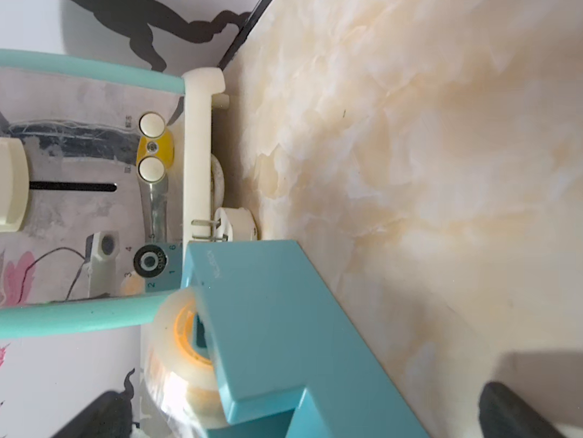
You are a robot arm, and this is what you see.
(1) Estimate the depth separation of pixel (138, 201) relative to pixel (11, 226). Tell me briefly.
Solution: About 0.034 m further away.
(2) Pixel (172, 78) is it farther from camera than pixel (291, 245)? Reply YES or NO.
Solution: YES
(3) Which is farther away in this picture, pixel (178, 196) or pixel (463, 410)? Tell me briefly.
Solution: The more distant is pixel (178, 196).
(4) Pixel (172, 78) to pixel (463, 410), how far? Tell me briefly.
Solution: roughly 0.251 m
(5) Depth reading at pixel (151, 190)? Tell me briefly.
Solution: Depth: 0.246 m.
